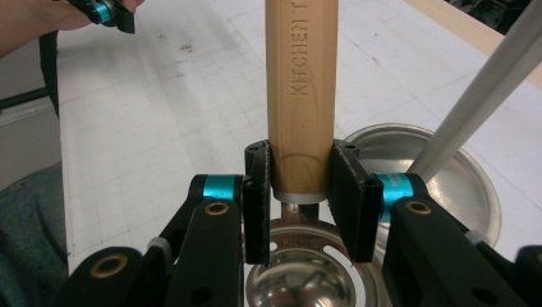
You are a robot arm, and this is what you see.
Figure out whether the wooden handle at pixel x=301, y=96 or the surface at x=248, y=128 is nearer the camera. the wooden handle at pixel x=301, y=96
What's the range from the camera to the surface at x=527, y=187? 245 millimetres
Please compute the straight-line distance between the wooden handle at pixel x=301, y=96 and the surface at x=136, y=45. 395 millimetres
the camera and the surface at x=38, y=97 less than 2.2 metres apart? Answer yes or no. yes
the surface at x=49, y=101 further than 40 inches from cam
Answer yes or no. yes
